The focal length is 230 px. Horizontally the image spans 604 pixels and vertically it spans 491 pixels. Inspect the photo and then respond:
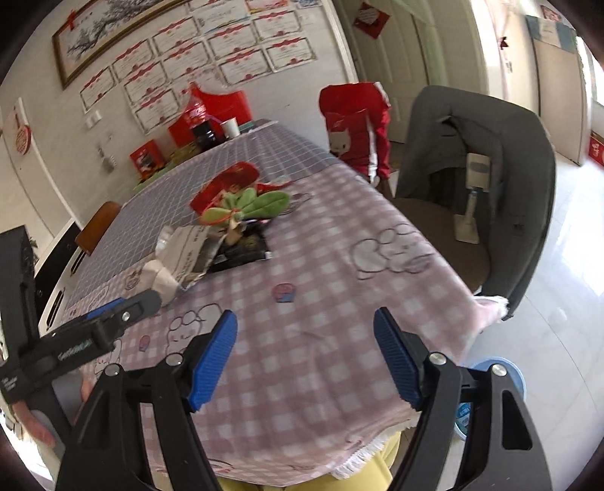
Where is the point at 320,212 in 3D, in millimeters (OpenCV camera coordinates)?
(20, -50, 287)

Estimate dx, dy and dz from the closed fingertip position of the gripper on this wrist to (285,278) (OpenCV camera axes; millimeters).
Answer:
(-19, -12, 98)

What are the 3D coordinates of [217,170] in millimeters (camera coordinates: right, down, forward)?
(-243, -231, 593)

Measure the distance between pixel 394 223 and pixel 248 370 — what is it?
199 mm

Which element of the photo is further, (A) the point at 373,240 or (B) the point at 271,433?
(A) the point at 373,240

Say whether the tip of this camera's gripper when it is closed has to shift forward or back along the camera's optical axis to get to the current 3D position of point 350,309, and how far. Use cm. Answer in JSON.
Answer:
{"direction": "forward", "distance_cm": 5.2}

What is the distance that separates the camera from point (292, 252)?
0.251 m

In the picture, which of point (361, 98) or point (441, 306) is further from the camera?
point (361, 98)

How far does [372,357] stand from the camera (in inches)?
5.79

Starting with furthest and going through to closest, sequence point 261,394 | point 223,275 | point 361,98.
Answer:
1. point 361,98
2. point 223,275
3. point 261,394

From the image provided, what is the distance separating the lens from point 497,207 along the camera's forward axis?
1.289 feet

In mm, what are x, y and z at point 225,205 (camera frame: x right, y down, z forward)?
(-106, -65, 299)

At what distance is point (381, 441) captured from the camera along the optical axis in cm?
11.9

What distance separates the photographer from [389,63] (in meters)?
1.508

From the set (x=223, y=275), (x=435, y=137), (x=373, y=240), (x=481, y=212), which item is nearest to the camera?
(x=373, y=240)

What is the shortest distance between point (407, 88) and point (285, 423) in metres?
2.385

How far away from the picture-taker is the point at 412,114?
0.583 m

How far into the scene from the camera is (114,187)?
1.074 meters

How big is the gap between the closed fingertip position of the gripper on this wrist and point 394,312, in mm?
78

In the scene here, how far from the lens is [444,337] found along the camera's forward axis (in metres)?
0.136

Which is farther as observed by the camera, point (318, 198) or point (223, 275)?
point (318, 198)

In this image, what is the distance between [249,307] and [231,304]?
0.023 m

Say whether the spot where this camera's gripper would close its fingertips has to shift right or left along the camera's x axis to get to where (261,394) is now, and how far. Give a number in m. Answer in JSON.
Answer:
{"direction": "left", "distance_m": 0.033}

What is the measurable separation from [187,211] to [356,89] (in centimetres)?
81.9

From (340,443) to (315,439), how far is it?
0.017 meters

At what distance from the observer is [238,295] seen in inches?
9.06

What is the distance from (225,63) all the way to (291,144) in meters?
0.951
